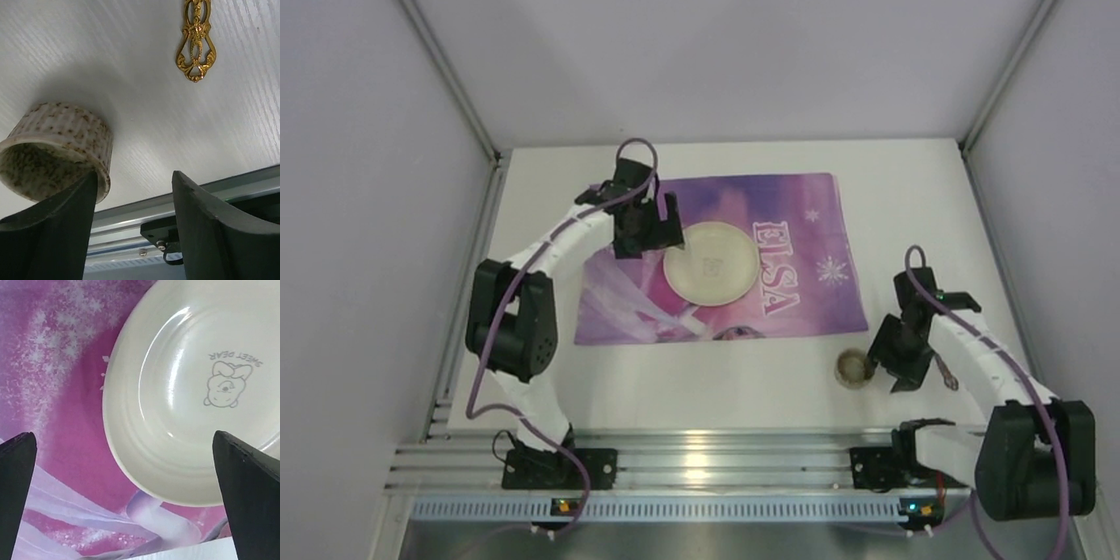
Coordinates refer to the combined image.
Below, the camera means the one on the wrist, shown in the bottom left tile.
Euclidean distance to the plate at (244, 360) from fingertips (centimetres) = 12.4
